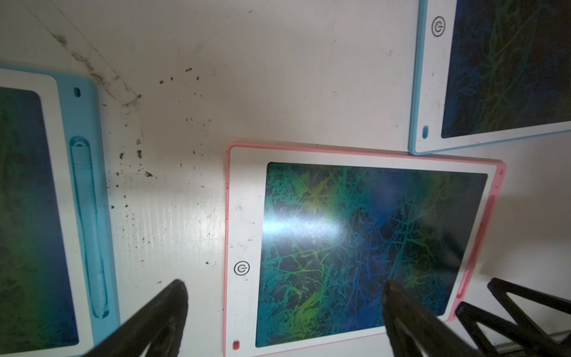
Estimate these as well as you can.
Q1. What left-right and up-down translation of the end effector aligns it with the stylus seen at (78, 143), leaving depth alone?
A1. 12.5cm to the left; 5.1cm up

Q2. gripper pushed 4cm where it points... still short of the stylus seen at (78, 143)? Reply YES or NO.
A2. YES

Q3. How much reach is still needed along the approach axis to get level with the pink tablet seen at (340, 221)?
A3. 8.3cm

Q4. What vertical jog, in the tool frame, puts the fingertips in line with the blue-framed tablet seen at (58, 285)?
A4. 3.6cm down

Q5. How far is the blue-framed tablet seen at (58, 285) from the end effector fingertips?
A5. 16.3cm

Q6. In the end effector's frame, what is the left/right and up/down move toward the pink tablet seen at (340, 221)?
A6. 5.1cm to the right; 2.7cm down

